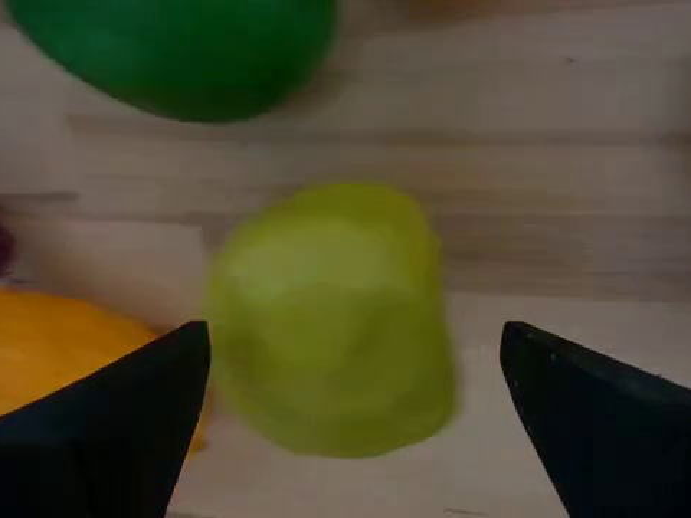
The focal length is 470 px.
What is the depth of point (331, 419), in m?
0.116
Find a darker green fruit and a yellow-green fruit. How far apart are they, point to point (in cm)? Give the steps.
Darker green fruit: at (180, 52), depth ~ 9.9 cm
Yellow-green fruit: at (331, 317), depth ~ 10.8 cm
Difference across the image ~ 6.6 cm
Depth difference = 10.8 - 9.9 = 0.9 cm
Distance = sqrt(difference across the image**2 + depth difference**2) = sqrt(6.6**2 + 0.9**2) = 6.7 cm
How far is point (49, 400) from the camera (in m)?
0.067
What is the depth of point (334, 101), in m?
0.149
